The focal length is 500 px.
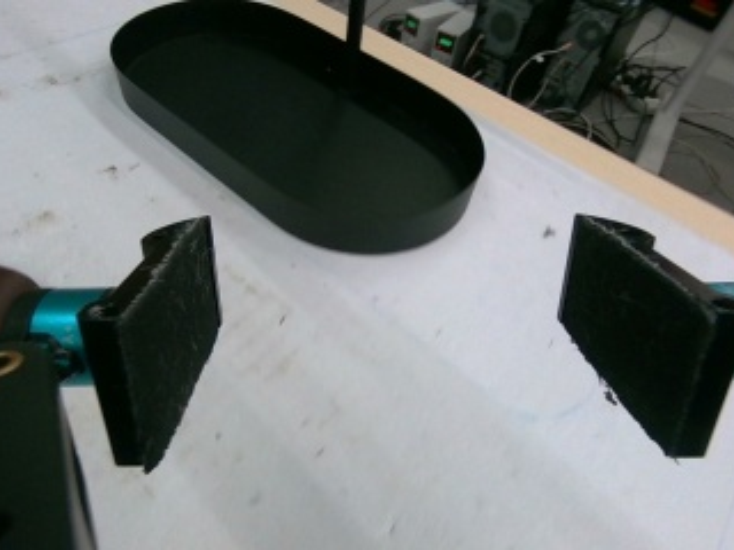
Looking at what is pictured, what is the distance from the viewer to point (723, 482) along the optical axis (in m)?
0.227

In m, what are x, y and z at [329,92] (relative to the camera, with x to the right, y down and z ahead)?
(-0.030, -0.142, 0.387)

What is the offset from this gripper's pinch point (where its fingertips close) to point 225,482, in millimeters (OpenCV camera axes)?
(-62, 76, 87)

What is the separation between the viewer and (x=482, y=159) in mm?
310

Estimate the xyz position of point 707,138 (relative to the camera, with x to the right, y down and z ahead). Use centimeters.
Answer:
(110.8, -44.5, 165.1)

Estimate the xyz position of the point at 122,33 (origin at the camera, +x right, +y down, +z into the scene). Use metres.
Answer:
(-0.183, -0.181, 0.364)

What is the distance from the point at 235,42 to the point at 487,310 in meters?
0.318

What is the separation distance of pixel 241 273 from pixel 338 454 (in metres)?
0.111

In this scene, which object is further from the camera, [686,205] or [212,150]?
[686,205]

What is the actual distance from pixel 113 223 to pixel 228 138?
0.326 feet

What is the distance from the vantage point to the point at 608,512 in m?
0.213

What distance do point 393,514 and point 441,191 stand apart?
0.658ft

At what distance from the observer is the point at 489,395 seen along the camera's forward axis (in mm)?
240

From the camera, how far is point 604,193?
0.354 meters

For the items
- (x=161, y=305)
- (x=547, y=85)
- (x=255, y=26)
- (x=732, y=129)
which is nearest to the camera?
(x=161, y=305)

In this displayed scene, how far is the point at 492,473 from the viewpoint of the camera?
8.54 inches

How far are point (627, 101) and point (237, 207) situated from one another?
71.34 inches

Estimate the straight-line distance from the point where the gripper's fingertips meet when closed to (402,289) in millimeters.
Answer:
164

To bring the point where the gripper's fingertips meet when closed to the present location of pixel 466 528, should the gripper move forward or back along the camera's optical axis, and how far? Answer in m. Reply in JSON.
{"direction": "forward", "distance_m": 0.089}

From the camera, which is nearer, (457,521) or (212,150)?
(457,521)

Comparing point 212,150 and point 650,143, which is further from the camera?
point 650,143

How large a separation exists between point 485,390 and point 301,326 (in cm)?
9.5

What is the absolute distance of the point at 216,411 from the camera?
21.8 centimetres

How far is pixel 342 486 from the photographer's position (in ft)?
0.673

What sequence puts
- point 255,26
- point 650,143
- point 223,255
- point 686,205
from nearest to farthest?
point 223,255, point 686,205, point 255,26, point 650,143

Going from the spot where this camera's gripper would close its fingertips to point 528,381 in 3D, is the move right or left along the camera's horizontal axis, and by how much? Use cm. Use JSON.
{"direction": "right", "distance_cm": 7.5}

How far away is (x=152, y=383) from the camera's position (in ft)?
0.254
